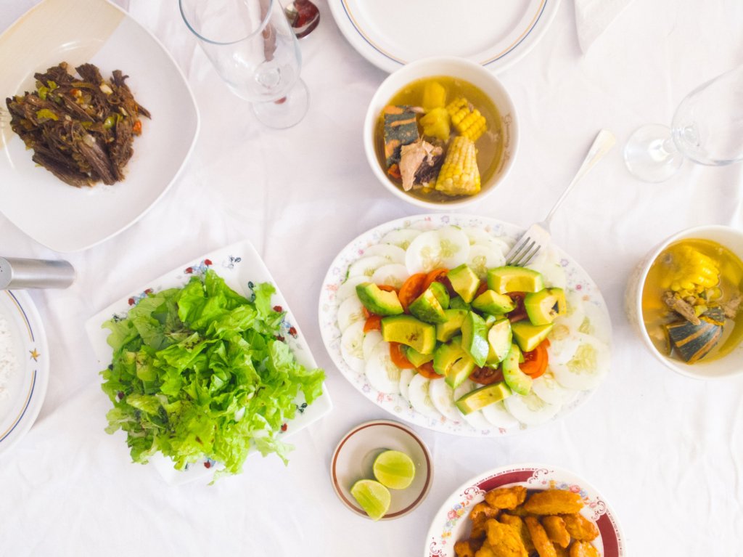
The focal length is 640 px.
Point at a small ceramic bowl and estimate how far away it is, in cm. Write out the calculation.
Location: (450, 71)
Endpoints: (366, 110), (518, 132)
Span in the image = √((518 − 366)² + (132 − 110)²) = 154 px
Physical span ≈ 15.5 cm
Depth = focal length × physical span ÷ span in the image = 640 × 15.5 ÷ 154 = 64.4 cm
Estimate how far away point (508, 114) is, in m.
0.65
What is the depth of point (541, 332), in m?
0.67
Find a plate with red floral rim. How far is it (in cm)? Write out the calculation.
Location: (531, 481)
Endpoints: (439, 508), (607, 504)
Span in the image = √((607 − 439)² + (508 − 504)²) = 168 px
Physical span ≈ 18.8 cm
Depth = focal length × physical span ÷ span in the image = 640 × 18.8 ÷ 168 = 71.6 cm
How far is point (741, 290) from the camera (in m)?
0.68
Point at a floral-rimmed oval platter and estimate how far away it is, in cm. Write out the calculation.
Location: (479, 254)
Endpoints: (323, 287), (609, 362)
Span in the image = √((609 − 323)² + (362 − 287)²) = 296 px
Physical span ≈ 31.6 cm
Depth = focal length × physical span ÷ span in the image = 640 × 31.6 ÷ 296 = 68.3 cm
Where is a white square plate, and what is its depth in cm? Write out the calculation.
Location: (239, 280)
Endpoints: (159, 278), (313, 421)
Span in the image = √((313 − 159)² + (421 − 278)²) = 210 px
Physical span ≈ 23.1 cm
Depth = focal length × physical span ÷ span in the image = 640 × 23.1 ÷ 210 = 70.4 cm
